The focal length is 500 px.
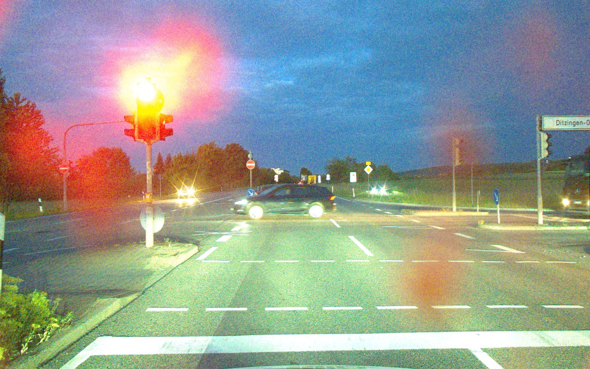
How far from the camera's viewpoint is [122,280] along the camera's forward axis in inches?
303

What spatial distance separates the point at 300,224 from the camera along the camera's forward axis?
18.9 meters

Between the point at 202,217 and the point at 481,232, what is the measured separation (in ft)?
40.3

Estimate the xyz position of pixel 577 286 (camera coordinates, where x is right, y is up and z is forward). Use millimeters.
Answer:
(4220, -1523, 7543)

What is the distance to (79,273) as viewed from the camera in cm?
838

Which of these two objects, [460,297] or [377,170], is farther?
[377,170]

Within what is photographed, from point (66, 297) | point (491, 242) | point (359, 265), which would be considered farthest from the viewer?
point (491, 242)

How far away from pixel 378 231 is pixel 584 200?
513 inches

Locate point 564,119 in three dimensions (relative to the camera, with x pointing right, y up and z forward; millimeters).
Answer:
(9492, 2135, 17819)

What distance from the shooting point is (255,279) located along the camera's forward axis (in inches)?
313

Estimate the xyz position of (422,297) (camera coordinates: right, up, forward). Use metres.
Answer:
(1.66, -1.49, 6.72)

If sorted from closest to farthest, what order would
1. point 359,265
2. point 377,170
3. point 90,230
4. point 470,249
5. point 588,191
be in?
1. point 359,265
2. point 470,249
3. point 90,230
4. point 588,191
5. point 377,170

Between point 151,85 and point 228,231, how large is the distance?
6716 mm

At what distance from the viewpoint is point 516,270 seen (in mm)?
8905

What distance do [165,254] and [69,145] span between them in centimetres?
2802

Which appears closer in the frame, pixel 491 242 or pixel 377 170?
pixel 491 242

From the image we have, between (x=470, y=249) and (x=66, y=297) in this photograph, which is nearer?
(x=66, y=297)

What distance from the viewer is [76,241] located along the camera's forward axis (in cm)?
1374

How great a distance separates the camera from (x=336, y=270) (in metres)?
8.93

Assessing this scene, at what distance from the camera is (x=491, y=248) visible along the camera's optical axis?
1198 centimetres

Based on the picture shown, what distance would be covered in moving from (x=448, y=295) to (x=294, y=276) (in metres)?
2.50

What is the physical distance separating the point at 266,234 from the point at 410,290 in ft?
27.5

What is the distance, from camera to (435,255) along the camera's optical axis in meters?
10.8
